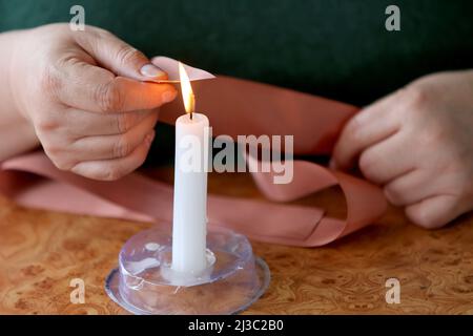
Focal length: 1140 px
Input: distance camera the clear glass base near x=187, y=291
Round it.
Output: 70 cm.
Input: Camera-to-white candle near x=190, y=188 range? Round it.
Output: 68 cm.
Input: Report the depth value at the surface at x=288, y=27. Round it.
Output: 88 cm.
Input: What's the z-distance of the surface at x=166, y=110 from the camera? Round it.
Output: 80 cm.
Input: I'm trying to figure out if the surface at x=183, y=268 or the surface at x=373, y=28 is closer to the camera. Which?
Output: The surface at x=183, y=268.
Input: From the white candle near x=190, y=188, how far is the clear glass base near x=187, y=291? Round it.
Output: 7 cm.
